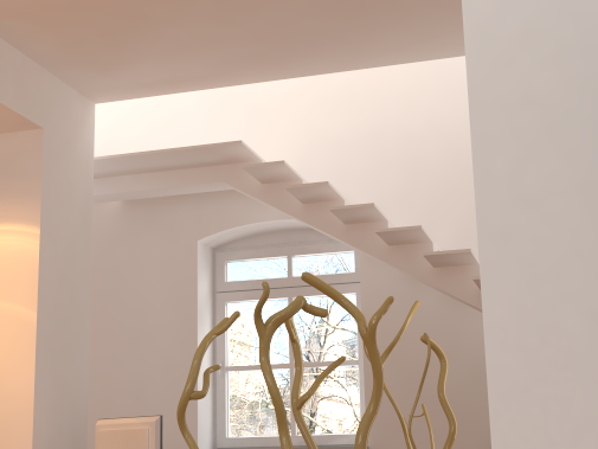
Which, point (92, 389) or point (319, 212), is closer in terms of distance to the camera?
point (319, 212)

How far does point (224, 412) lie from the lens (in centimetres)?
828

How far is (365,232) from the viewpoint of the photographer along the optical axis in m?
7.23

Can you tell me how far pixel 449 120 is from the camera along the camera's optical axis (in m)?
7.93

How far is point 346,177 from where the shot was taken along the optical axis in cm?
806

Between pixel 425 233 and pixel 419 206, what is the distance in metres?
1.05

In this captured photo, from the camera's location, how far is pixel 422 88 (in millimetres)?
8050

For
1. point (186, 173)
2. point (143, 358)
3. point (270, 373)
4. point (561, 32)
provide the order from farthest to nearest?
point (143, 358) → point (186, 173) → point (270, 373) → point (561, 32)

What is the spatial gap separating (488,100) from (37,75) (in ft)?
19.0

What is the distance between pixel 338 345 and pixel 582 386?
8882 millimetres

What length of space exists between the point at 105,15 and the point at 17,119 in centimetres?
97

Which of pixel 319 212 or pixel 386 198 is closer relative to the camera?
pixel 319 212

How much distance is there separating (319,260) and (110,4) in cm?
480

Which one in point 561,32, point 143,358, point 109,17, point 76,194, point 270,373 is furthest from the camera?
point 143,358

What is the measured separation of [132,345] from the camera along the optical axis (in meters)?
8.26

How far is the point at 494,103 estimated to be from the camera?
48.2 inches

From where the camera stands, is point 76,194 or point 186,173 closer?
point 76,194

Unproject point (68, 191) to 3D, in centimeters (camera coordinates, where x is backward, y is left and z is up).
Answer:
(-691, 153, 22)

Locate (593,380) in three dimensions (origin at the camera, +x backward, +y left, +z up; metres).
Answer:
(-1.13, -0.31, -0.17)

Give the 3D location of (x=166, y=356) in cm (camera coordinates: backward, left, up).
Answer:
(-816, 103, -102)

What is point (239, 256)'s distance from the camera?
28.0ft

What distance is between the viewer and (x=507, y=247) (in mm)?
1184

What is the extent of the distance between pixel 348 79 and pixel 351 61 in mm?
1486
